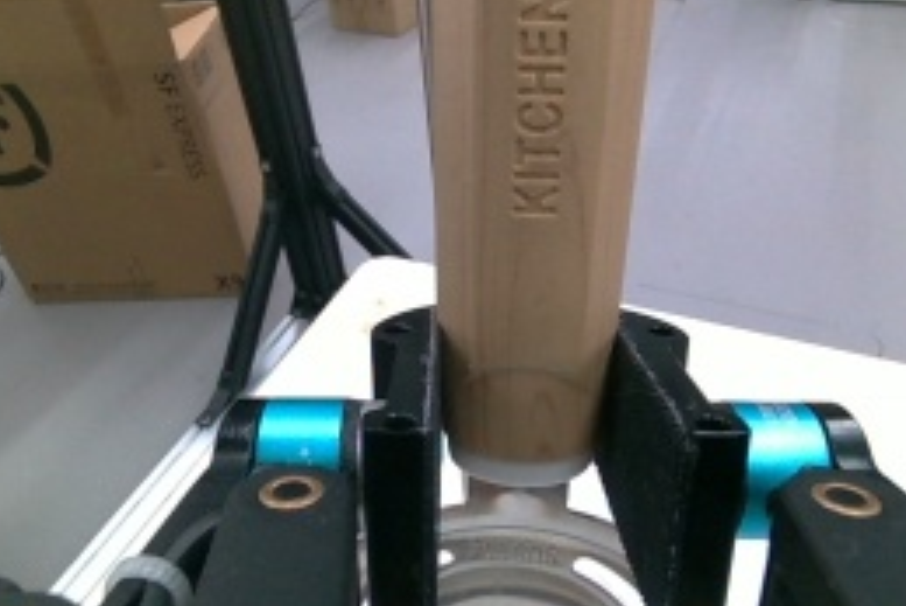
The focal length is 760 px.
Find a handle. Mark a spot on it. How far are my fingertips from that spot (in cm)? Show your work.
Where the fingertips would meet: pixel (517, 379), depth ~ 11.2 cm
Handle: pixel (540, 141), depth ~ 8.6 cm
Ahead = object depth - fingertip depth = 8.6 - 11.2 = -2.6 cm
Right of the fingertips ~ 0.0 cm
Down from the fingertips ~ -2.9 cm
Distance = sqrt(ahead**2 + right**2 + down**2) = sqrt((-2.6)**2 + 0.0**2 + (-2.9)**2) = 3.9 cm
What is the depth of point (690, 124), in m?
2.106
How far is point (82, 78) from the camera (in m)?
1.369
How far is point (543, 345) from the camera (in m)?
0.096
